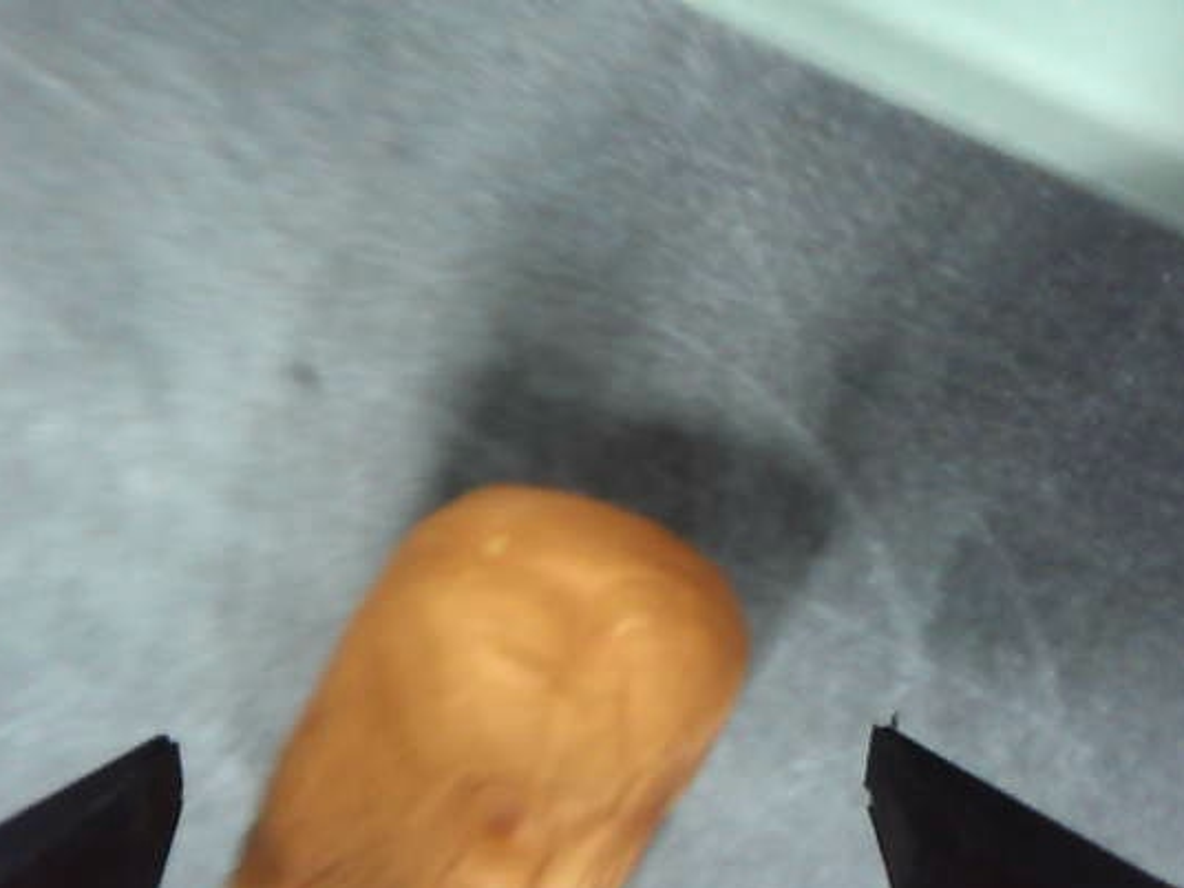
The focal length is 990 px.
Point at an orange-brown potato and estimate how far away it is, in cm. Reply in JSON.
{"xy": [529, 685], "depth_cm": 10.8}
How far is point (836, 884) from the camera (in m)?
0.154
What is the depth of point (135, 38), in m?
0.148
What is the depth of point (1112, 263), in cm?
13.0
